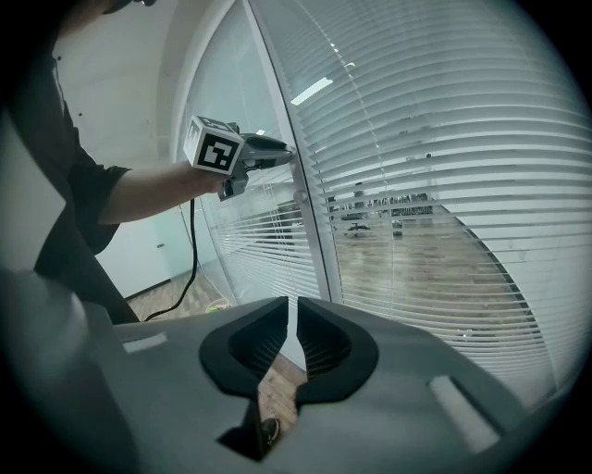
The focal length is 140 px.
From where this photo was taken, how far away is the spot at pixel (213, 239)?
I'd say 95.9 centimeters.
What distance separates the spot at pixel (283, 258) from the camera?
It's about 43.0 centimeters away.
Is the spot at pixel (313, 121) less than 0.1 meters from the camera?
no
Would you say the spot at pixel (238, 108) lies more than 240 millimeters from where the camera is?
yes
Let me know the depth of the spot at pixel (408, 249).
That's 20.8 centimeters.
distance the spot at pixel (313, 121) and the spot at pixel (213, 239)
Around 101.1 centimeters.
